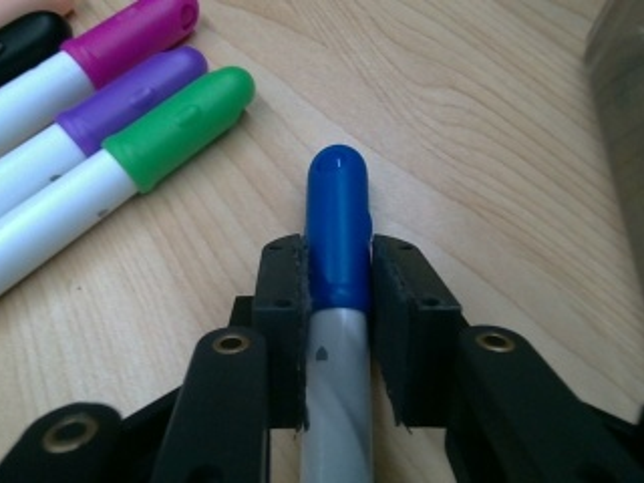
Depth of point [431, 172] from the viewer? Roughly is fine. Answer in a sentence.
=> From the viewpoint of this photo, point [431, 172] is 13 centimeters away.
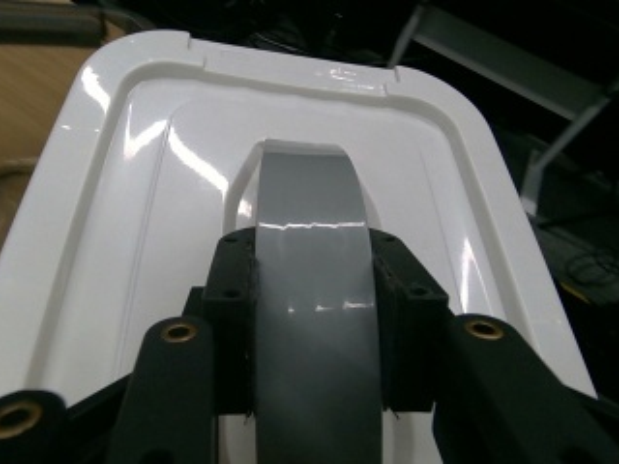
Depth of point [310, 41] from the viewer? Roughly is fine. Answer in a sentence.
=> From the viewpoint of this photo, point [310, 41] is 187 centimeters away.
